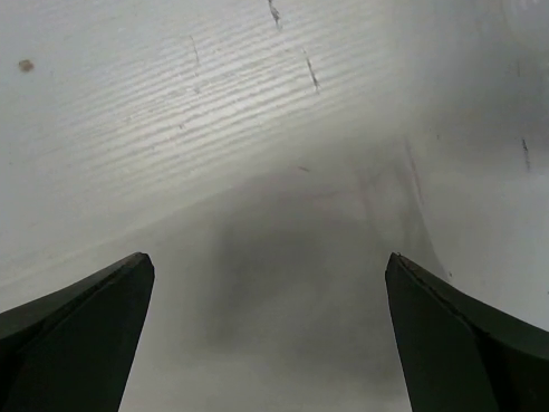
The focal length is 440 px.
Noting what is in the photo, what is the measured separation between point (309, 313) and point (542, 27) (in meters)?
0.151

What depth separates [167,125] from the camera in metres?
0.199

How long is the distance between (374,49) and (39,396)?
0.174m

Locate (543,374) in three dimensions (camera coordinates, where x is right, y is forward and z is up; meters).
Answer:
(0.037, 0.058, -0.023)

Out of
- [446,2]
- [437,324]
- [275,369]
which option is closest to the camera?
[437,324]

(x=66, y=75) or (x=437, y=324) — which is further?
(x=66, y=75)

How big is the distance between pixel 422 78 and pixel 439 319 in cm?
12.7

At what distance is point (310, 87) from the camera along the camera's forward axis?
194 mm

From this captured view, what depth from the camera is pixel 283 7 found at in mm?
189

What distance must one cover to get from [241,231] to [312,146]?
5.1cm

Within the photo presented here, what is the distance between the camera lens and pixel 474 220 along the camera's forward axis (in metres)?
0.201

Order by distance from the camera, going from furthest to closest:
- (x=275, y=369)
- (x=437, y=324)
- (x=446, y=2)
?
1. (x=275, y=369)
2. (x=446, y=2)
3. (x=437, y=324)

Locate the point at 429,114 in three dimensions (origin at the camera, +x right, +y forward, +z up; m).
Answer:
(0.069, 0.194, 0.041)

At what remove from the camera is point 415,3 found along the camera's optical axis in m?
0.187

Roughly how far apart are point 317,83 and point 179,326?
0.133 metres

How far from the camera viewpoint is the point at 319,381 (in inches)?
8.54

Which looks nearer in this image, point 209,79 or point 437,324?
point 437,324

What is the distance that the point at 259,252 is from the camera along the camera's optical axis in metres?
0.207

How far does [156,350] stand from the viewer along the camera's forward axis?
8.54 inches

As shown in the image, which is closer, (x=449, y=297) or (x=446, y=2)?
(x=449, y=297)

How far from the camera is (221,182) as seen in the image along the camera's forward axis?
202 millimetres

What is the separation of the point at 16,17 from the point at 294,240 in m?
0.157

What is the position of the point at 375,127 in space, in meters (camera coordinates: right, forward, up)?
(0.045, 0.196, 0.035)
